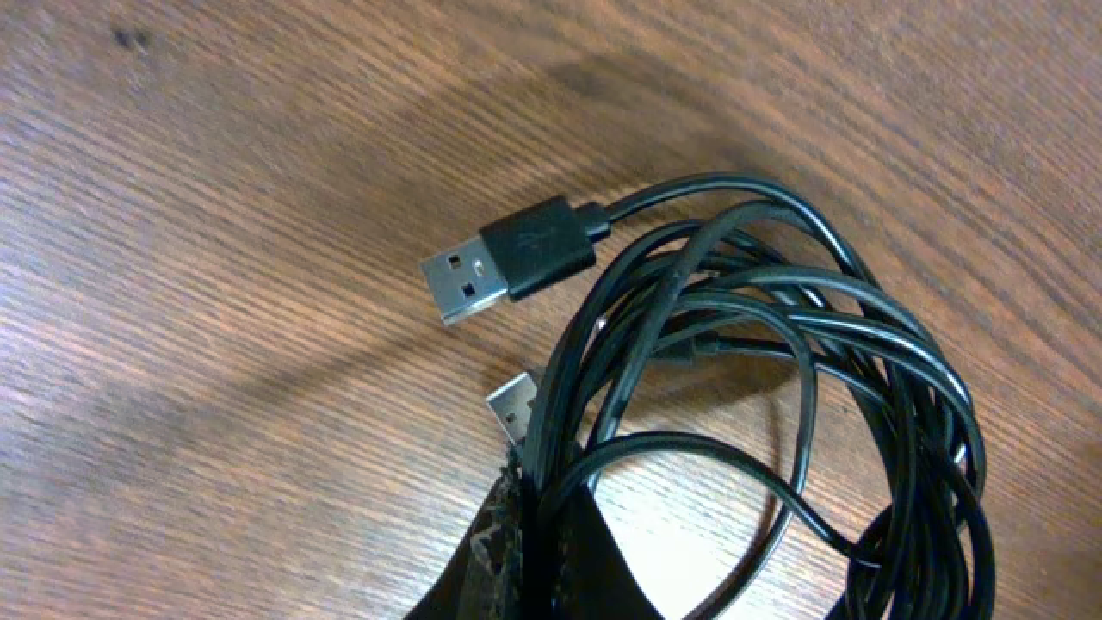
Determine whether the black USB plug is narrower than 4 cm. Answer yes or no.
yes
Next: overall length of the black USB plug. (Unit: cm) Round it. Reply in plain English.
It comes to about 4 cm.
